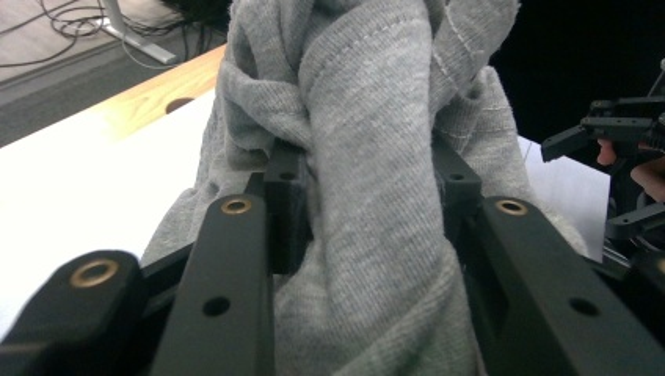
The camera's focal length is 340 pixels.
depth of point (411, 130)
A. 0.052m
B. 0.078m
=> B. 0.078m
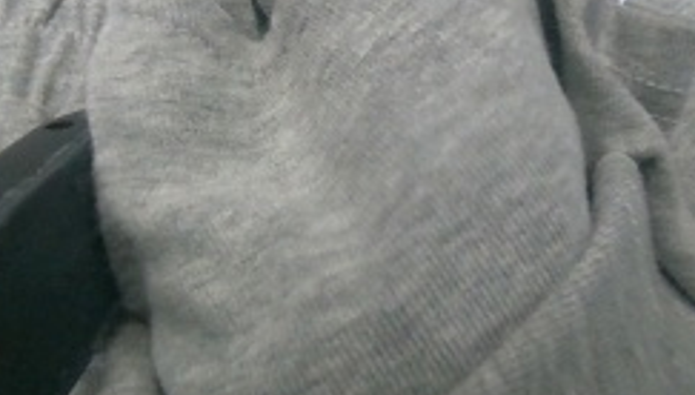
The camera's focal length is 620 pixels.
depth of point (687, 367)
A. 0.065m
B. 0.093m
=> A. 0.065m
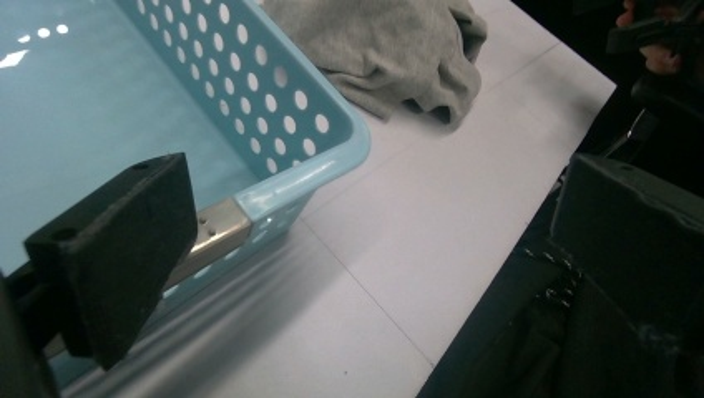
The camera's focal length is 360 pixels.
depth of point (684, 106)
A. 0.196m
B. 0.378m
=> B. 0.378m
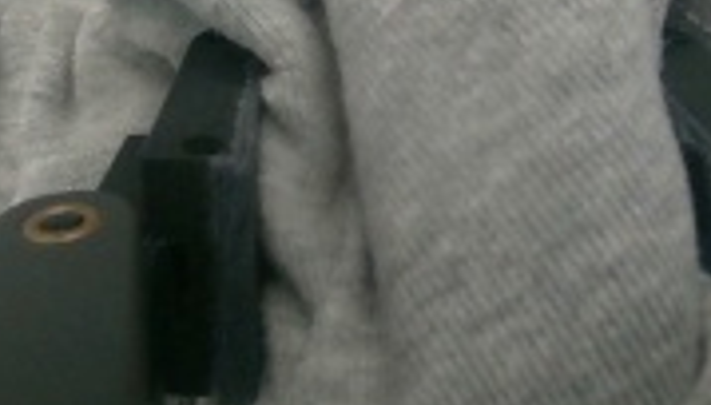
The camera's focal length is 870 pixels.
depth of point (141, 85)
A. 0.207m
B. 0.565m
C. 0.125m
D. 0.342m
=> C. 0.125m
